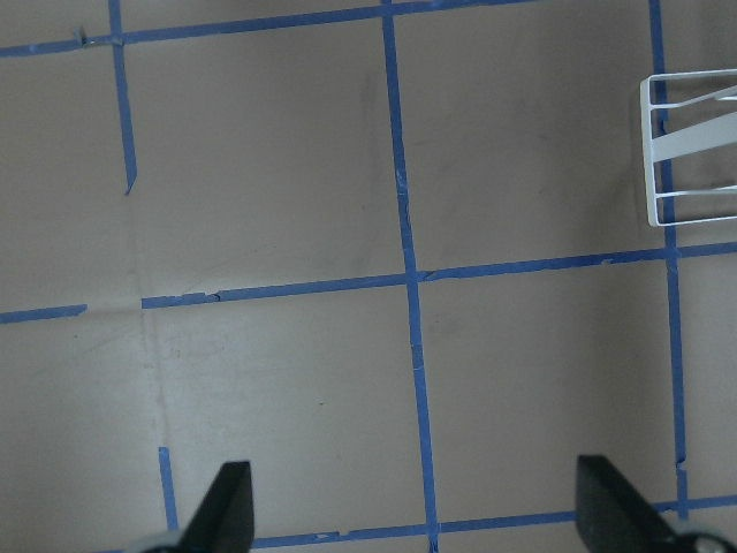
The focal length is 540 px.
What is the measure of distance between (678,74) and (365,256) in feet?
1.057

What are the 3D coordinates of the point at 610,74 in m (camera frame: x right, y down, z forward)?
(0.215, -0.182, 0.480)

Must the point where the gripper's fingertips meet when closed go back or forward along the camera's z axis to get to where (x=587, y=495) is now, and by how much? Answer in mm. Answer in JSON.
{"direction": "back", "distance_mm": 23}

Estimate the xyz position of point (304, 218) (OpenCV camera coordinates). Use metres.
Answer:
(-0.061, -0.053, 0.491)

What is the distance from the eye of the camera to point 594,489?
0.436 feet

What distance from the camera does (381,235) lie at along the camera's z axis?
1.612ft

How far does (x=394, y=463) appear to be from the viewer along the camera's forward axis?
1.661ft

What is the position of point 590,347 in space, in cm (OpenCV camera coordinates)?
(20.3, 6.6, 49.7)

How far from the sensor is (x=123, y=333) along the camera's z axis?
499 millimetres

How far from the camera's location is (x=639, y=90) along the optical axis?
1.577 ft

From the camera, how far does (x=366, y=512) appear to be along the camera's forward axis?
51.0cm

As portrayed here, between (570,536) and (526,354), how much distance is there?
0.182 metres

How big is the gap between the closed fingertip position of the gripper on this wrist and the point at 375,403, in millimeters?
348

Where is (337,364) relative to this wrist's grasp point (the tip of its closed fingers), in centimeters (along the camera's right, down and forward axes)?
(-4.3, 2.5, 34.0)

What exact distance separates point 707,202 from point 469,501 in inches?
13.93

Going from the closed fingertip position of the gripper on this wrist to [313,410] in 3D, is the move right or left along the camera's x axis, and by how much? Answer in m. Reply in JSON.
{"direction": "left", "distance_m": 0.065}

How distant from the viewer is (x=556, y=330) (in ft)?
1.629

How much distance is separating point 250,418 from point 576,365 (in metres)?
0.309

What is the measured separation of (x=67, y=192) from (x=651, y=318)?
550 mm

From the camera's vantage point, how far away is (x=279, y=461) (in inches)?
19.96

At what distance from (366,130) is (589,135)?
201 mm

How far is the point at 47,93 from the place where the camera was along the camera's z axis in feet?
1.588
